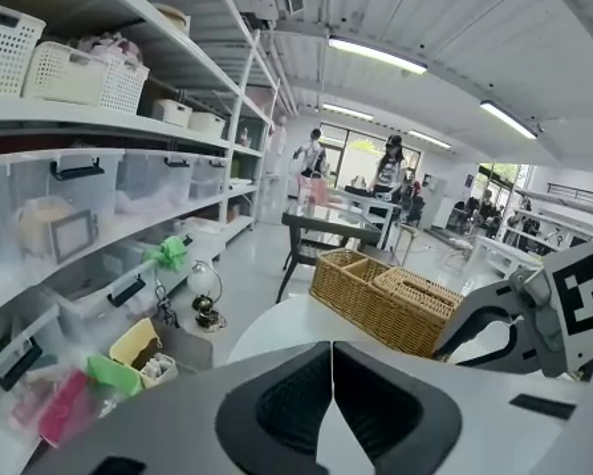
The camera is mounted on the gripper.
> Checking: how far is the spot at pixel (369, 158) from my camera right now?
~4.54 m
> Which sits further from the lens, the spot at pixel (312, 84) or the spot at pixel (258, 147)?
the spot at pixel (312, 84)
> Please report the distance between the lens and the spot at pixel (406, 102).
~3.28 m
